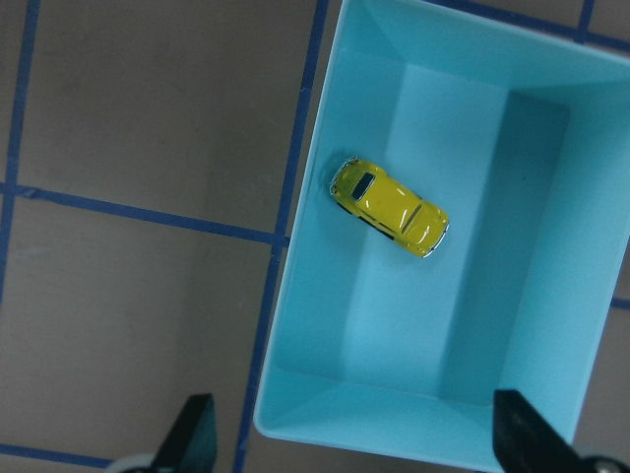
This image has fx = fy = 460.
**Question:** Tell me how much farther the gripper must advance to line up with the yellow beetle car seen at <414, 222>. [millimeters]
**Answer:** It's 231 millimeters.

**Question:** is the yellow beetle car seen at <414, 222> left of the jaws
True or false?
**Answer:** false

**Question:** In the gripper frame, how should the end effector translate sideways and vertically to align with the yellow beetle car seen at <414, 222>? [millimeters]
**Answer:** Move the gripper 70 millimeters right and 45 millimeters up.

